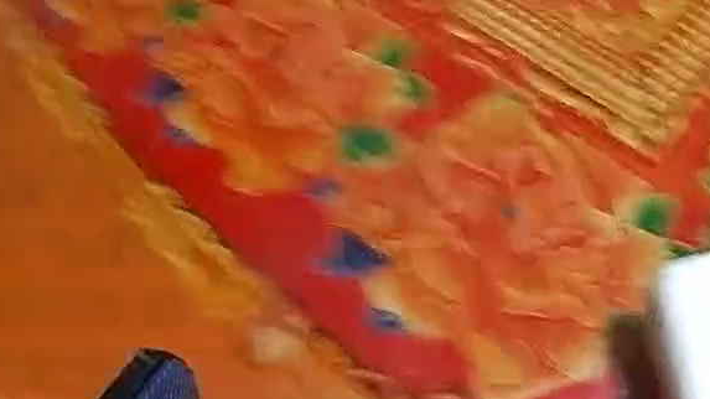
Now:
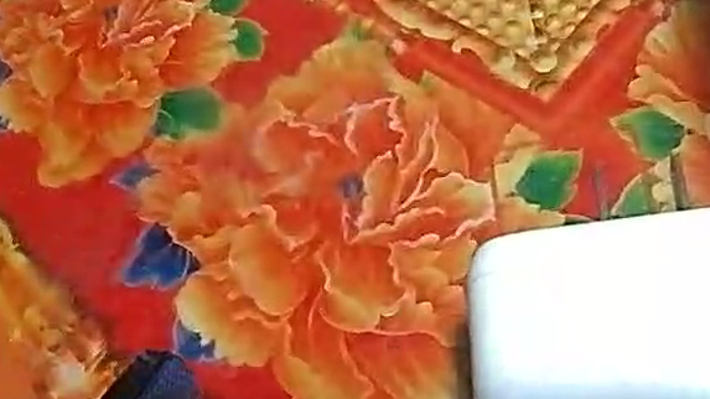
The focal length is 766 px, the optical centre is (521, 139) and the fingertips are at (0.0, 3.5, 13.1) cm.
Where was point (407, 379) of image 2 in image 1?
[557, 349]
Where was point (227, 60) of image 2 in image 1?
[397, 104]
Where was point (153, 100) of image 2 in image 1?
[332, 130]
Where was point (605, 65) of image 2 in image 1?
[692, 135]
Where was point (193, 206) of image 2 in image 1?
[379, 217]
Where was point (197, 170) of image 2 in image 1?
[380, 189]
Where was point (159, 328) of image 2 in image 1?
[353, 308]
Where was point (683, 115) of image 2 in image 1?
out of view
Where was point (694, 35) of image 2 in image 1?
out of view
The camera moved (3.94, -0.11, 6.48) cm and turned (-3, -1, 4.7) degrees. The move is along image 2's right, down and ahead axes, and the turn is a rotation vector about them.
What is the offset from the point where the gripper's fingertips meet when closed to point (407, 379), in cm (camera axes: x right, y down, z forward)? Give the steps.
In image 1: (557, 349)
Lens distortion: small
Corrected for the turn = (557, 349) rotated by (3, 1, -4.7) degrees = (585, 303)
Parallax in x = 585 − 407 = 178 px
Pixels from centre = 585 − 521 = 64 px
Depth = (focal length × move right − pixels from centre × move ahead) / parallax = (766 × 3.94 − 64 × 6.48) / 178 = (3018.04 − 414.72) / 178 = 2603.32 / 178 = 14.6 cm
Right of the camera ≈ -2.3 cm
Down from the camera ≈ 4.8 cm
From the fingertips = (right, down, depth) − fingertips = (-2.3, 4.8, 14.6) − (0.0, 3.5, 13.1) = (-2.3, 1.3, 1.5) cm
Between the fingers? maybe
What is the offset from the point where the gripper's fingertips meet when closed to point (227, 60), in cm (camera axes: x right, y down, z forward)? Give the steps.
In image 1: (397, 104)
Lens distortion: too large to triangulate
Depth ≈ 19.0 cm
Right of the camera ≈ -7.7 cm
Down from the camera ≈ -2.1 cm
From the fingertips = (right, down, depth) − fingertips = (-7.7, -2.1, 19.0) − (0.0, 3.5, 13.1) = (-7.7, -5.6, 5.9) cm
Between the fingers? no
